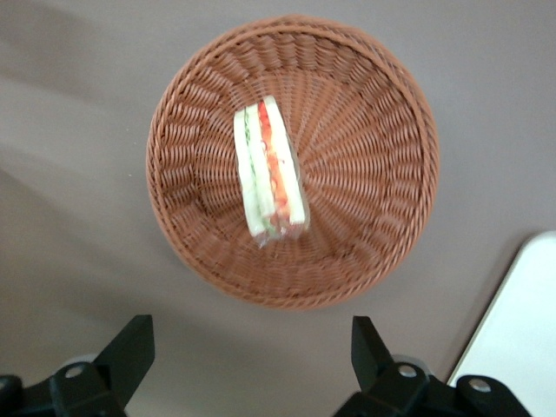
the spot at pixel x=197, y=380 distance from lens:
18.0 inches.
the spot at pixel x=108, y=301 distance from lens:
17.2 inches.
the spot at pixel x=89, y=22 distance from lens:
14.3 inches.
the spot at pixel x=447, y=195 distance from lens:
15.3 inches.
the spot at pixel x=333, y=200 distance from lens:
14.8 inches.
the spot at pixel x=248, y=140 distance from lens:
12.5 inches.
